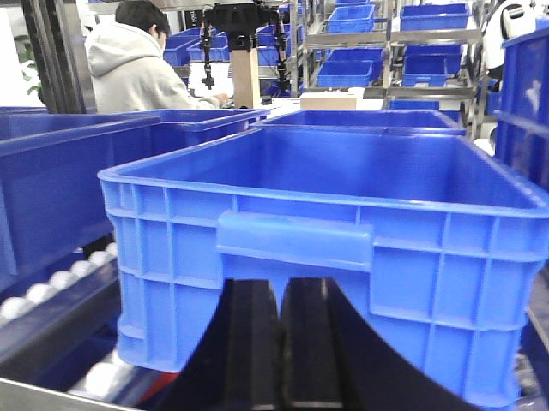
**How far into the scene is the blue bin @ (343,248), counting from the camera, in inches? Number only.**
10.3

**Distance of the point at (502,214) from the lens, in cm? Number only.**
24.4

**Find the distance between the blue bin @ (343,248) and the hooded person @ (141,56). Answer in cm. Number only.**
133.3

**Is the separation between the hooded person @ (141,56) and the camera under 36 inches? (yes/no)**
no

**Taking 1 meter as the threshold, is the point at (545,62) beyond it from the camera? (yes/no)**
no

